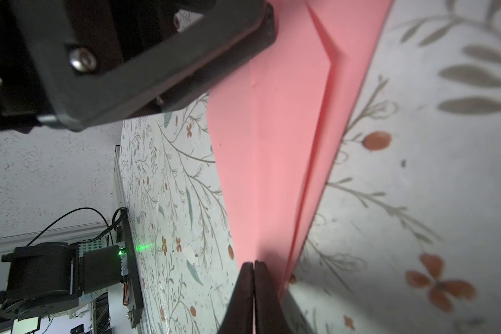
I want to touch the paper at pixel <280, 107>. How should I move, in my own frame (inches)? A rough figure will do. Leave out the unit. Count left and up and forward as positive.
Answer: 0, 3, 1
